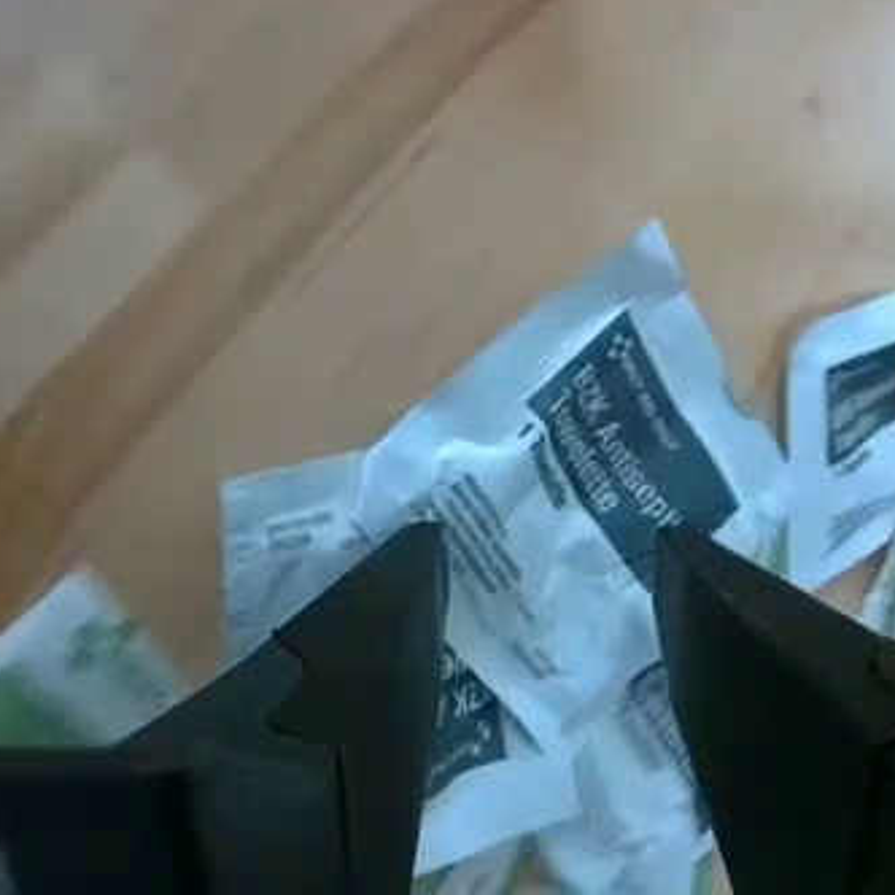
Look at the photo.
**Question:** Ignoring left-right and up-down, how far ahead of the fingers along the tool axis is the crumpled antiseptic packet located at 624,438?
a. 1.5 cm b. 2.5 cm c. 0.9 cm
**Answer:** b.

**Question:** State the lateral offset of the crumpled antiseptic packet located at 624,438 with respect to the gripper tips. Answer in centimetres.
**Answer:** 1.1 cm right

